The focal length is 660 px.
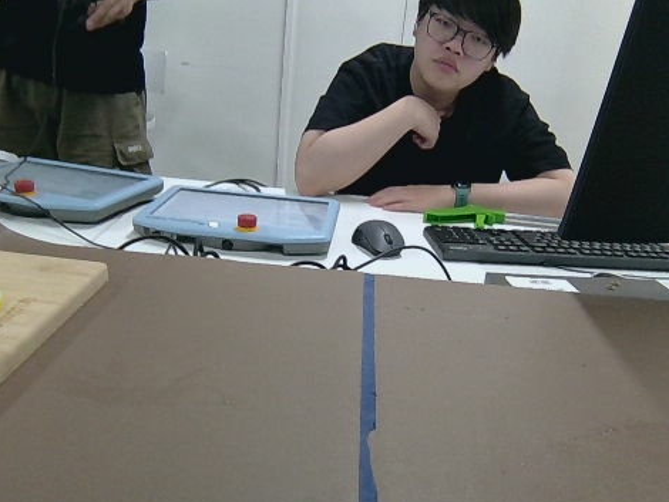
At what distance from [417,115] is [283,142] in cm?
138.2

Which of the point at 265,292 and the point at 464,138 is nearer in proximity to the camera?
the point at 265,292

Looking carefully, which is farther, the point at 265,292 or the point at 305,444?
the point at 265,292

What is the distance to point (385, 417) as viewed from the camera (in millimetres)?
425

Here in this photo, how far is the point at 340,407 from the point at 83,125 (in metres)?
1.364

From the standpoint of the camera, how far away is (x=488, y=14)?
1.108 m

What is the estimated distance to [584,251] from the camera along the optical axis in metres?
1.063

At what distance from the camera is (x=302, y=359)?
489 mm

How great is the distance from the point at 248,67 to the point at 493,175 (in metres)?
1.380

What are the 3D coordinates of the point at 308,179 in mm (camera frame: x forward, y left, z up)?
(1260, 49, 135)

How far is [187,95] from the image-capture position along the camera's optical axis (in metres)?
2.482

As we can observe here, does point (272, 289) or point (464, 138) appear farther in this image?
point (464, 138)

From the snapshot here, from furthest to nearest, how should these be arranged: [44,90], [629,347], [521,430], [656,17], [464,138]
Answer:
1. [44,90]
2. [464,138]
3. [656,17]
4. [629,347]
5. [521,430]

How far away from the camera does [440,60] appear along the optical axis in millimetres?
1163

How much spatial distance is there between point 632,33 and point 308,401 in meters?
0.455

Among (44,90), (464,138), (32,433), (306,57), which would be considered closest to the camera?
(32,433)

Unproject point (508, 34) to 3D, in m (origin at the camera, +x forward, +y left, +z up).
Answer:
(1.141, -0.301, 0.373)

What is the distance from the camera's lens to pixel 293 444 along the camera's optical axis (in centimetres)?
39.0

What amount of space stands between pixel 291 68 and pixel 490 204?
1.390 m

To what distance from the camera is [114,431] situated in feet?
1.275

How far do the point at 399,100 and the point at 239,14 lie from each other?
1.316 m

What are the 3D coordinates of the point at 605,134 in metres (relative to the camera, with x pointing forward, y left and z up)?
(0.651, -0.270, 0.117)

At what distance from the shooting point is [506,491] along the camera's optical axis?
14.34 inches
